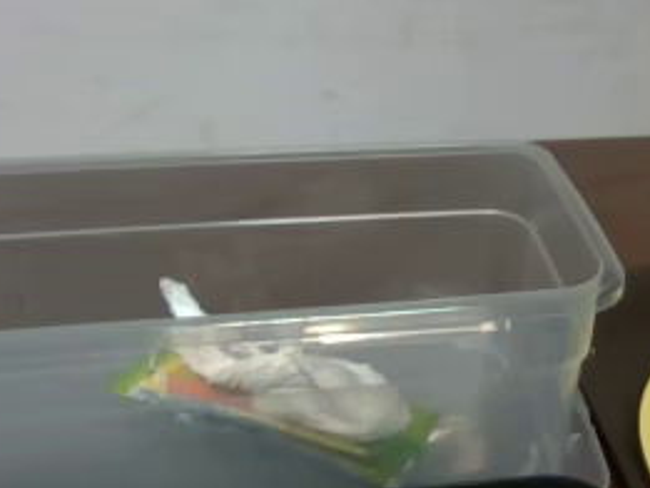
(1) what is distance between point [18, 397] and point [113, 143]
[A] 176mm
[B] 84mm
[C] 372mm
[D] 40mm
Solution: C
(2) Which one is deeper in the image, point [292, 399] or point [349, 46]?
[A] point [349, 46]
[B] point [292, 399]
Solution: A
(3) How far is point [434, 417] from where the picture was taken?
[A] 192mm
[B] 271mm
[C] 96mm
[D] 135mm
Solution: B
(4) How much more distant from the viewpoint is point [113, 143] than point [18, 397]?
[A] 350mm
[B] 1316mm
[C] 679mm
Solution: A
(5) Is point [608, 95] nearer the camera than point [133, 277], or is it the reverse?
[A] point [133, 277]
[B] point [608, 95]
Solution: A
